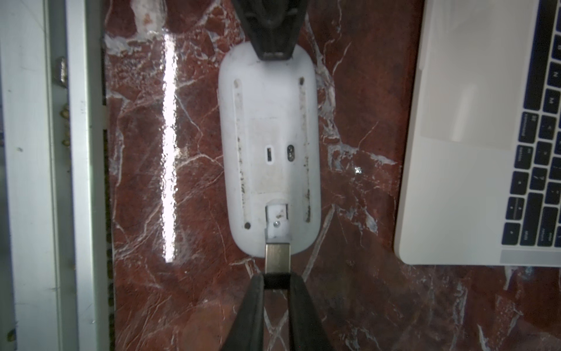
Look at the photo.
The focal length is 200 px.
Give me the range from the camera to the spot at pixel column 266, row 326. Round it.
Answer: 0.06m
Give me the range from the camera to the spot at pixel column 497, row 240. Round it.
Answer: 0.15m
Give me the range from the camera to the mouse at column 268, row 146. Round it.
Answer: 0.10m
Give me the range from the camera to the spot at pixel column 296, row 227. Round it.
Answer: 0.11m
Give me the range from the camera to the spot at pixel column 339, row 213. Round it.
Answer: 0.14m
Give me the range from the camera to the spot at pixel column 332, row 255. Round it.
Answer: 0.14m
